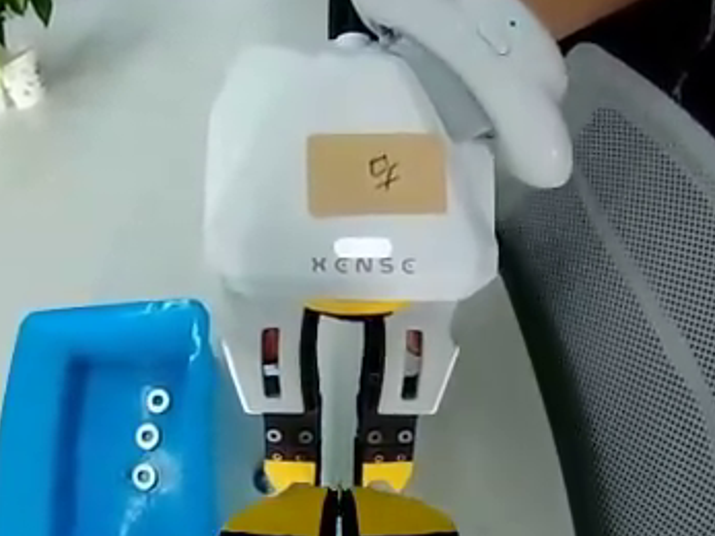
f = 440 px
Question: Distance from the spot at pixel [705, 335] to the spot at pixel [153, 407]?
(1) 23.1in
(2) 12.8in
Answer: (2)

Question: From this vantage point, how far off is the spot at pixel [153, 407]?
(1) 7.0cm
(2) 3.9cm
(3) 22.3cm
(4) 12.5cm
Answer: (3)

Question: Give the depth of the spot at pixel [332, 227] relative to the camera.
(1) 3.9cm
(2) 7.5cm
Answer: (2)

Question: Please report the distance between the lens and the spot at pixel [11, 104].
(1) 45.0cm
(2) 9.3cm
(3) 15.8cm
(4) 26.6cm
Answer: (1)

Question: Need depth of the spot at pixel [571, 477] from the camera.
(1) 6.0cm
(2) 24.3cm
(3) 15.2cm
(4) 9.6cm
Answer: (2)

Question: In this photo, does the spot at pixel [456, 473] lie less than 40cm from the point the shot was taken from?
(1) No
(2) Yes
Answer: (2)

